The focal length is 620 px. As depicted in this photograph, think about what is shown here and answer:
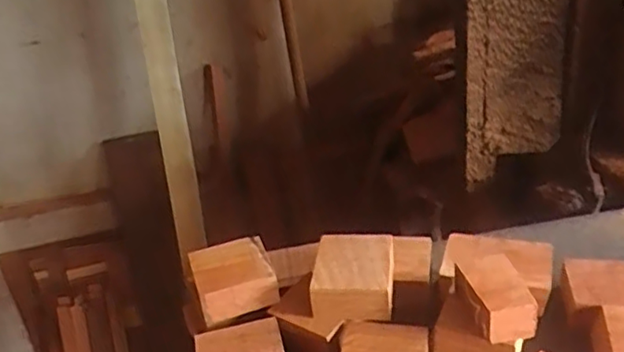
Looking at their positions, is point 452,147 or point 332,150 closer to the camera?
point 452,147

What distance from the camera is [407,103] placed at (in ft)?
4.171

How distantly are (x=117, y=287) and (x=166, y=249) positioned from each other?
152 millimetres

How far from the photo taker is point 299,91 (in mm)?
1339

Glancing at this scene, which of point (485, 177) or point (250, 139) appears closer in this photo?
point (485, 177)

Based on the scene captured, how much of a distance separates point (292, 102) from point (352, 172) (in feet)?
0.721

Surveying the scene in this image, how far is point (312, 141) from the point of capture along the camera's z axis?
1430 mm

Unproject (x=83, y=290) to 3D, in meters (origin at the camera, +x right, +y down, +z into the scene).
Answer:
(-0.522, 0.259, 1.419)

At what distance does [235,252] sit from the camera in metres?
0.473

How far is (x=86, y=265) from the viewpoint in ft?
4.821

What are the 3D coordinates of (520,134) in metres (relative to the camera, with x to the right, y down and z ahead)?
(0.271, -0.054, 0.811)

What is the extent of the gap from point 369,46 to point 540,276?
93.4cm

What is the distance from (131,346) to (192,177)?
0.569 metres

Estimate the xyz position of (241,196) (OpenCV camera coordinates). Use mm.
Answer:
(-170, 48, 1501)

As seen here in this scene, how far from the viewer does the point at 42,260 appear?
1.505 m

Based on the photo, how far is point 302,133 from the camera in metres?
1.426

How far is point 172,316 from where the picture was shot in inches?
57.93

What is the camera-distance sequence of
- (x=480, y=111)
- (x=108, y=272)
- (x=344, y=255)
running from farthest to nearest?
(x=108, y=272) → (x=480, y=111) → (x=344, y=255)

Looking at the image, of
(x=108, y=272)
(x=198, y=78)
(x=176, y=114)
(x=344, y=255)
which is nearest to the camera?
(x=344, y=255)

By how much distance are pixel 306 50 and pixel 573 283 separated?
0.895m

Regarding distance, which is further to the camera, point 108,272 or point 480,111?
point 108,272

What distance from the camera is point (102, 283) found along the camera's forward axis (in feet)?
4.643

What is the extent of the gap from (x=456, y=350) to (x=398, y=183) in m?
1.000
